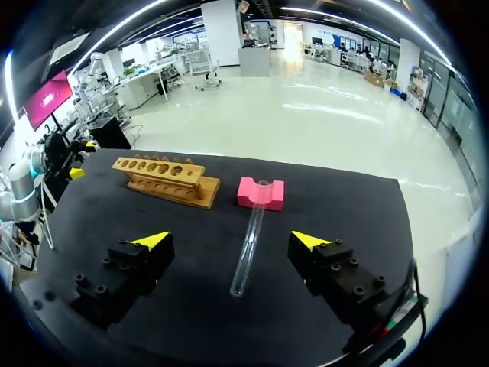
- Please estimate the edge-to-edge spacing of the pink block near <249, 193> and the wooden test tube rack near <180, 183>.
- 48mm.
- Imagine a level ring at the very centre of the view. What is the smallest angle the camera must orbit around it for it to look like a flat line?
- 53°.
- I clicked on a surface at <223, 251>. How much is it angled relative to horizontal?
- 0°.
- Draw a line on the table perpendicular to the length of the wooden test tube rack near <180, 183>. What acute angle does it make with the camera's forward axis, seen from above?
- 12°.
